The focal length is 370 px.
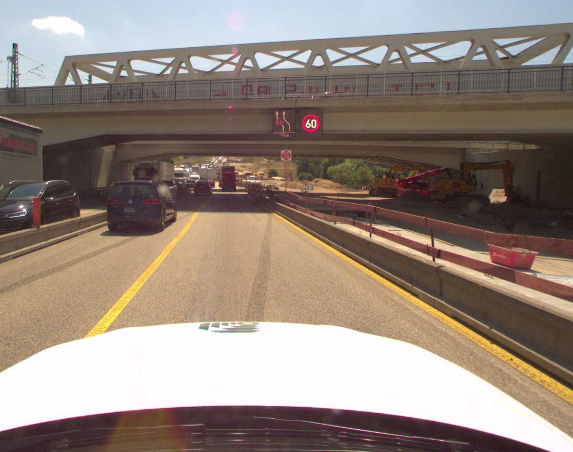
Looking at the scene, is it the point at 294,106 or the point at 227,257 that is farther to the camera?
the point at 294,106

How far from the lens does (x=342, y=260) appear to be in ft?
25.3

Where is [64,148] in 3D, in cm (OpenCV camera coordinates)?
(-1966, -658, 2926)

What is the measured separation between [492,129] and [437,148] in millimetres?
30430

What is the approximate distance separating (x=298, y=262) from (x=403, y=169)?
44832 millimetres

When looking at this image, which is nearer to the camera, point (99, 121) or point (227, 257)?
point (227, 257)

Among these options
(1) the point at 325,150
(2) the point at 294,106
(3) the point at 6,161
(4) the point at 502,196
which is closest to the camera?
(3) the point at 6,161

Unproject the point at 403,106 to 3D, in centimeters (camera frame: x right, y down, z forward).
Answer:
(632, -666, 2130)

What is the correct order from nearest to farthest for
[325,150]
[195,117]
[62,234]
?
[62,234] → [195,117] → [325,150]

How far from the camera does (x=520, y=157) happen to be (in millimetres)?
42198

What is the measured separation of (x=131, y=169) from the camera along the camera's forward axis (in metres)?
63.1

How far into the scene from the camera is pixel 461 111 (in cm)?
2220

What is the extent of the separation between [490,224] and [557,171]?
16.2 m

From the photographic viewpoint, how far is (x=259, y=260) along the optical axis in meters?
7.43

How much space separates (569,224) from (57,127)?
36.7 m

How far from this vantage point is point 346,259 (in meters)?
7.90

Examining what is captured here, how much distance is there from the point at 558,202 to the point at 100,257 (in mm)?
42033

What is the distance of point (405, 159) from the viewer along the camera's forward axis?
51.6 m

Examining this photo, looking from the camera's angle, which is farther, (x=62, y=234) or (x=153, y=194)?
(x=153, y=194)

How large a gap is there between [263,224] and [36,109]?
20.2 m

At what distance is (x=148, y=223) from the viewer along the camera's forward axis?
33.2 ft

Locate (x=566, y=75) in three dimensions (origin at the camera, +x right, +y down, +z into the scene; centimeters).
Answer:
(2189, -1202, 3248)

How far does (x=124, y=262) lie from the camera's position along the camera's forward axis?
22.7ft
